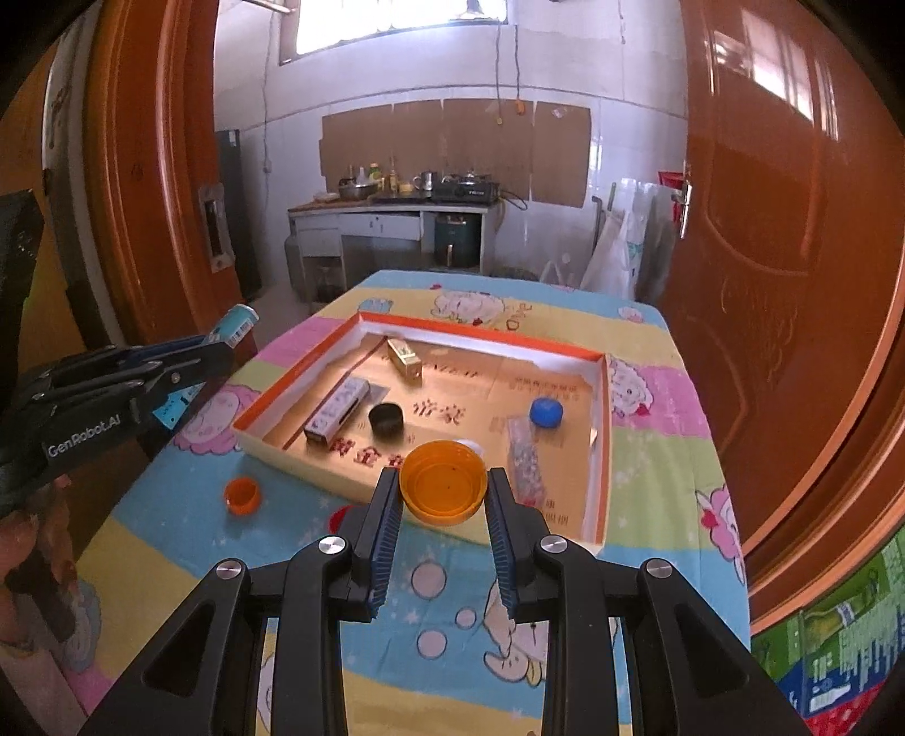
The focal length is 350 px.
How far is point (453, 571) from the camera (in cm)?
20.1
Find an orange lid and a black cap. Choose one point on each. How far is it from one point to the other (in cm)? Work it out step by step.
Orange lid: at (442, 488), depth ≈ 11.6 cm
Black cap: at (386, 419), depth ≈ 29.5 cm
Difference in the image plane ≈ 5.1 cm
Depth difference = 29.5 - 11.6 = 17.9 cm
Total distance = √(difference in the image plane² + depth difference²) = √(5.1² + 17.9²) = 18.6 cm
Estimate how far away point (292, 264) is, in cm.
218.5
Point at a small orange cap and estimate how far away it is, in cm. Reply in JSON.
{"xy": [242, 494], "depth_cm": 23.2}
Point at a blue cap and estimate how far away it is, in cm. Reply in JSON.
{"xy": [547, 412], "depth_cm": 29.7}
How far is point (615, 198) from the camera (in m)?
1.70
